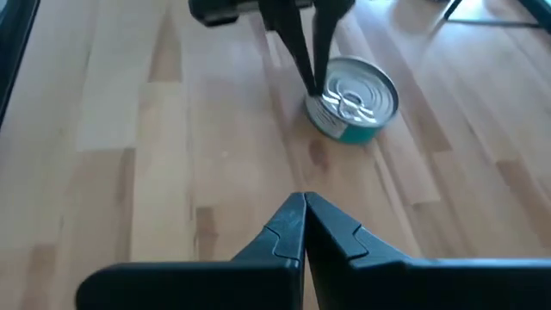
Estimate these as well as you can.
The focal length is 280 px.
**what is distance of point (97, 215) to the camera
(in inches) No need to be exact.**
8 inches

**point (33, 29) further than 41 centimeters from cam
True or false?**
False

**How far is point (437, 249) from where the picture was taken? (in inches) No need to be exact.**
9 inches

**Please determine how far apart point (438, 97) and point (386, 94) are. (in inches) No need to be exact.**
4 inches

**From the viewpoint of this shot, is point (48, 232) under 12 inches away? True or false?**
True

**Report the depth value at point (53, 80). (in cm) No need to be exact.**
24 centimeters

